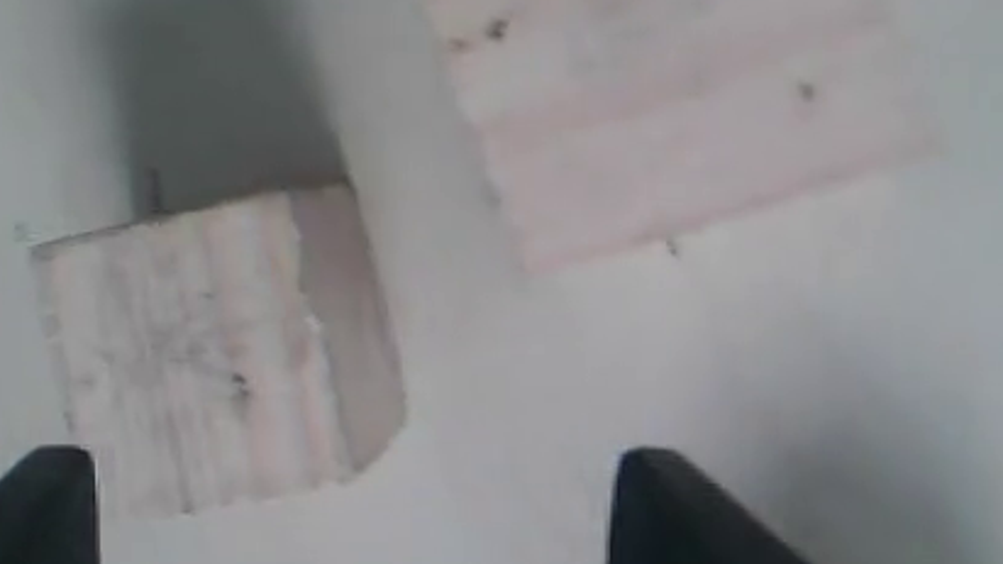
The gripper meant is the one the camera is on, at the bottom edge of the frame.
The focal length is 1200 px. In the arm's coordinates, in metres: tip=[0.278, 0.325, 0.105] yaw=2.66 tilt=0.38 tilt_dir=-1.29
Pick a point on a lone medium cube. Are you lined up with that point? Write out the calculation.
Lone medium cube: at (213, 347)
Where the gripper would land: (510, 325)
Offset right in the picture: about -0.044 m
Offset up in the picture: about 0.002 m
Picture right, in the arm's axes = (cos(yaw), sin(yaw)) = (cos(2.66), sin(2.66)) = (-0.886, 0.463)
Picture up, in the arm's axes = (-sin(yaw), cos(yaw)) = (-0.463, -0.886)
Move = offset right * picture right + offset up * picture up = -0.044 * (-0.886, 0.463) + 0.002 * (-0.463, -0.886) = (0.038, -0.022) m
New position = tip + move = (0.278, 0.325) + (0.038, -0.022) = (0.316, 0.303) m
Distance to move = sqrt(0.038^2 + (-0.022)^2) = 0.044 m
Lined up (within 0.02 m)? 0.044 >= 0.02, so no
